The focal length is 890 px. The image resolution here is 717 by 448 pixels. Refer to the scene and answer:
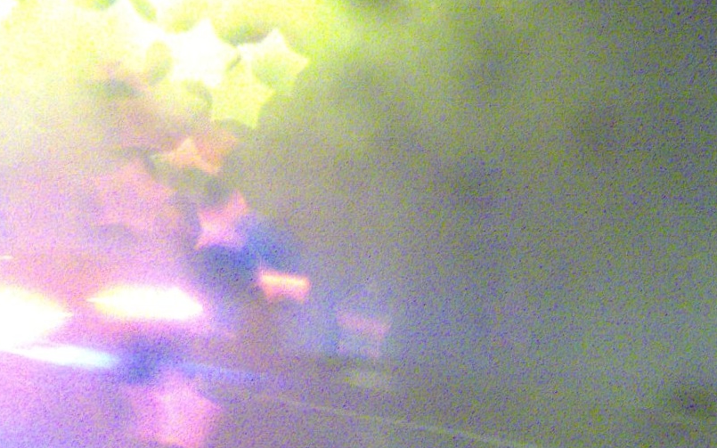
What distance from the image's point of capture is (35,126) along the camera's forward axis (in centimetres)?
1797

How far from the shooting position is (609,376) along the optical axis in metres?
7.40

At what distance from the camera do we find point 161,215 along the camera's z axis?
47.4 feet

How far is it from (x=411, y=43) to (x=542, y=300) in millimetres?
3107

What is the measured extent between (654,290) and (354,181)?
4.34 m

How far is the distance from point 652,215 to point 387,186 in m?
3.58

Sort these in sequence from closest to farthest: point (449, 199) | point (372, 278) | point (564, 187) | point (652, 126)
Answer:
point (652, 126) < point (564, 187) < point (449, 199) < point (372, 278)

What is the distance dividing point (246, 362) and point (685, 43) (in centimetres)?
436

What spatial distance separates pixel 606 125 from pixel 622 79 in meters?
0.41

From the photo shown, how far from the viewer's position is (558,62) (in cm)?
802

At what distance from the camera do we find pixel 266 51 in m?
11.6

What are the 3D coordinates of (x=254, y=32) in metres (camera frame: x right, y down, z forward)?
(-1.25, -2.32, 11.64)

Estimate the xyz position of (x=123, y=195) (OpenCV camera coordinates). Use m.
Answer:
(-3.72, -0.46, 15.67)

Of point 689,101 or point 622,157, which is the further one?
point 622,157

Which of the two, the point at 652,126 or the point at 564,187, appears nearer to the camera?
the point at 652,126

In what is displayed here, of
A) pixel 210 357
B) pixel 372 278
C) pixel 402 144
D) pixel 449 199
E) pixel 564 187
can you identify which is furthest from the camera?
pixel 372 278

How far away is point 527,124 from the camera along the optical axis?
27.7 ft

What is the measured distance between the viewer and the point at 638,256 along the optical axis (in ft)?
24.1

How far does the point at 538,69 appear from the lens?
827 centimetres

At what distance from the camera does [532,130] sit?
8.42 metres

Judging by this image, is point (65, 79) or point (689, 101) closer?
point (689, 101)

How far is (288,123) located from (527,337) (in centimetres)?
473

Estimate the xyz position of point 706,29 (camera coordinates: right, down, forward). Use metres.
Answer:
(2.80, -1.53, 6.81)
